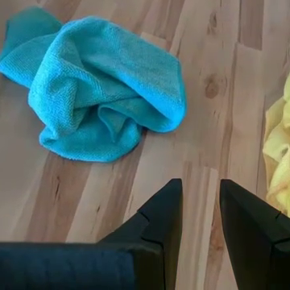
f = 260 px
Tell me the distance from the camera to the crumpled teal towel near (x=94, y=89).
24.2 centimetres

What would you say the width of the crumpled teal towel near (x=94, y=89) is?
18.0 centimetres

